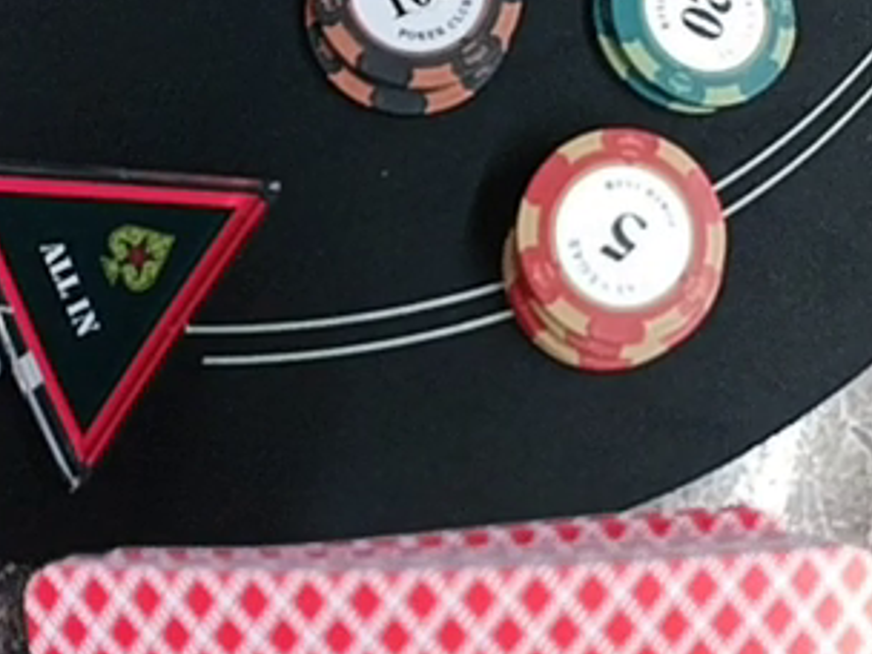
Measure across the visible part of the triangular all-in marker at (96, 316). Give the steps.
Real size ≈ 5.9 cm
Opposite edges: (85, 481), (106, 175)
Size in pixels = √((106 − 85)² + (481 − 175)²) = 307 px
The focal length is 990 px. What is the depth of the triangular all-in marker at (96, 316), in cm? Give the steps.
Depth = focal length × real size / size in pixels = 990 × 5.9 / 307 = 19.0 cm
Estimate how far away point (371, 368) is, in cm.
18.7
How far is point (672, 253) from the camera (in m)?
0.18
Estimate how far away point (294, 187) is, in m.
0.19
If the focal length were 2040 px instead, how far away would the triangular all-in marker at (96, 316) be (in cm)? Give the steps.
Depth = focal length × real size / size in pixels = 2040 × 5.9 / 307 = 39.2 cm
